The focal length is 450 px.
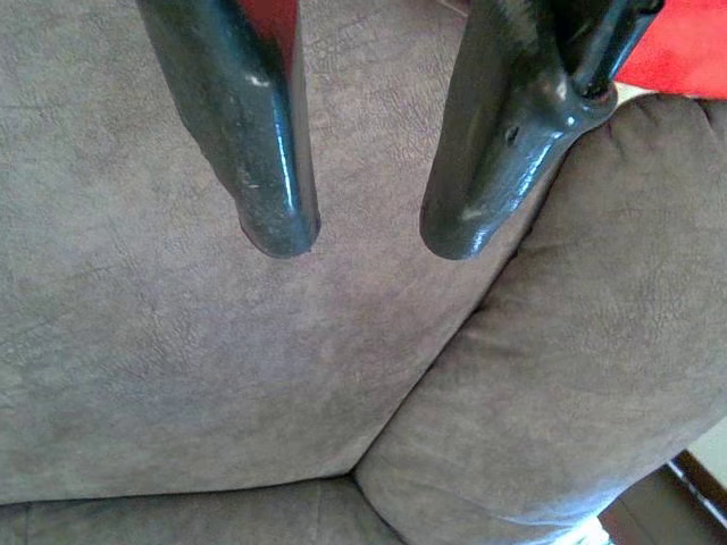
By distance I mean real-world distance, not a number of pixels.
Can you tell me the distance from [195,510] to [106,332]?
0.259m

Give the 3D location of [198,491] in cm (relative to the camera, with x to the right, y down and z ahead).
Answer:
(-17.5, 23.1, 46.9)

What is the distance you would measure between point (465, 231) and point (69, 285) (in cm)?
28.0

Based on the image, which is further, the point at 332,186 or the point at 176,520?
the point at 176,520

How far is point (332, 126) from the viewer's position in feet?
0.932

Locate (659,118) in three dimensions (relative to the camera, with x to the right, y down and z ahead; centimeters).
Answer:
(21.4, -11.1, 32.6)

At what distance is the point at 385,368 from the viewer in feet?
1.420

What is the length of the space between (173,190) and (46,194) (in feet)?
0.216

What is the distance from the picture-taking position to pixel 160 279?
0.963 feet

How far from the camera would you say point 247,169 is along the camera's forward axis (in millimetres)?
65

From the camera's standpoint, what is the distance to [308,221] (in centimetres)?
8.2

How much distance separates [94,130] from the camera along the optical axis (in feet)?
0.791

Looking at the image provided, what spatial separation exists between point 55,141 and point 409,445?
430 mm

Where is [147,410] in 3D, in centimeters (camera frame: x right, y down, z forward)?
(-17.7, 11.3, 36.2)

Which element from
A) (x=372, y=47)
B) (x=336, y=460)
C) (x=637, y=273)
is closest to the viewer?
(x=372, y=47)

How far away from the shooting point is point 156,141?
0.253m

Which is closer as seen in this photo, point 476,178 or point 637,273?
point 476,178

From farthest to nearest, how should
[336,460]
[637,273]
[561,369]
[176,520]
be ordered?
1. [336,460]
2. [176,520]
3. [561,369]
4. [637,273]

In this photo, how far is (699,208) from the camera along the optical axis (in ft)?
1.028

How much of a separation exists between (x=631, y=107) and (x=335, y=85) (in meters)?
0.233

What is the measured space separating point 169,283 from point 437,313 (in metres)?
0.228

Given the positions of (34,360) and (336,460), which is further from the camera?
(336,460)

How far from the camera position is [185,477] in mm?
444
